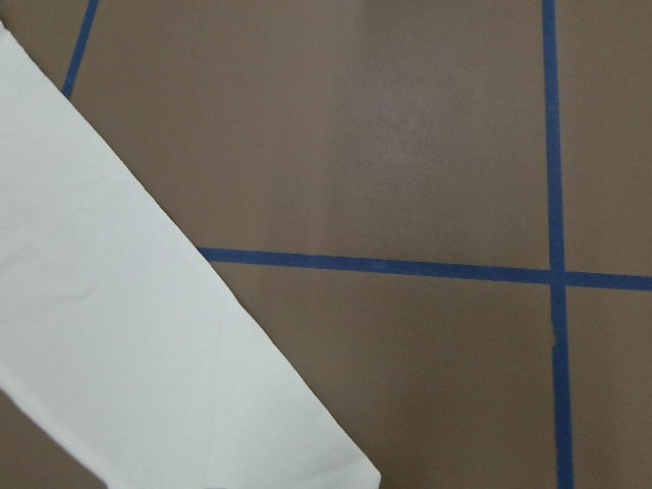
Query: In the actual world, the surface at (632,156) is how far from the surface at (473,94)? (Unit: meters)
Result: 0.12 meters
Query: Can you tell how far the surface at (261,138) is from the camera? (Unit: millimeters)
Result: 373 millimeters
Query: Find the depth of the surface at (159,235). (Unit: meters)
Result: 0.36 meters
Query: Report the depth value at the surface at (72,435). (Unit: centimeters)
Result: 32 centimeters
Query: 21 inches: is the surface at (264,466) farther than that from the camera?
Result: No
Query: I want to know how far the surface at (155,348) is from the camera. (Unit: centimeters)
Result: 34 centimeters
